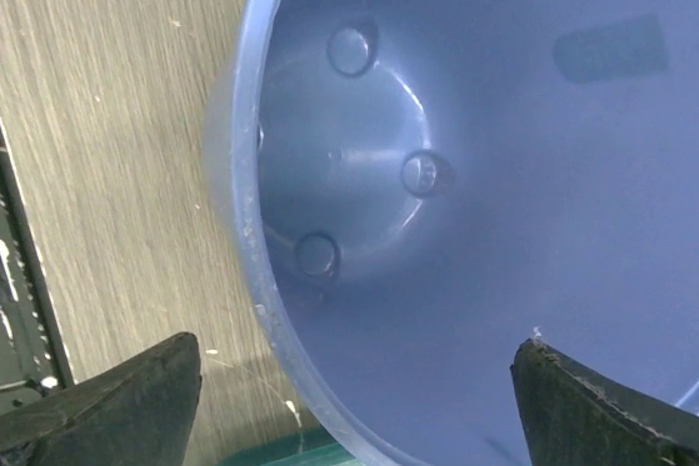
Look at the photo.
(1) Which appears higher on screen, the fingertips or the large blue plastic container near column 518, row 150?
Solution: The large blue plastic container near column 518, row 150.
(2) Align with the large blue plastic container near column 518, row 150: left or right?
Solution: Right.
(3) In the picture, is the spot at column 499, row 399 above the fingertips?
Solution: No.
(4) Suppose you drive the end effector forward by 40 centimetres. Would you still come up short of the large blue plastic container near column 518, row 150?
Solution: No
